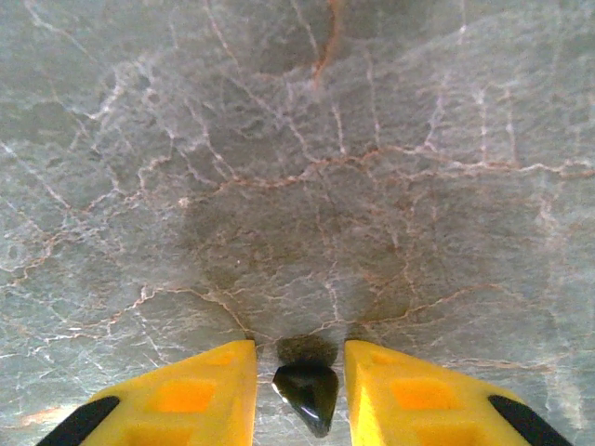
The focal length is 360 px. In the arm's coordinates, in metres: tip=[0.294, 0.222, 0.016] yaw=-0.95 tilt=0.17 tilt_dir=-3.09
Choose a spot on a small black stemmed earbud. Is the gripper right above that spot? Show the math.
Small black stemmed earbud: at (308, 390)
Where the gripper would land: (302, 356)
Offset right in the image: about 0.002 m
Offset up in the image: about -0.003 m
Image right, in the arm's axes = (cos(yaw), sin(yaw)) = (cos(-0.95), sin(-0.95)) = (0.582, -0.813)
Image up, in the arm's axes = (-sin(yaw), cos(yaw)) = (0.813, 0.582)
Move = offset right * image right + offset up * image up = 0.002 * (0.582, -0.813) + (-0.003) * (0.813, 0.582) = (-0.001, -0.003) m
Target = tip + move = (0.294, 0.222) + (-0.001, -0.003) = (0.293, 0.219) m
Distance to move = sqrt((-0.001)^2 + (-0.003)^2) = 0.003 m
Lined up (within 0.02 m)? 0.003 < 0.02, so yes
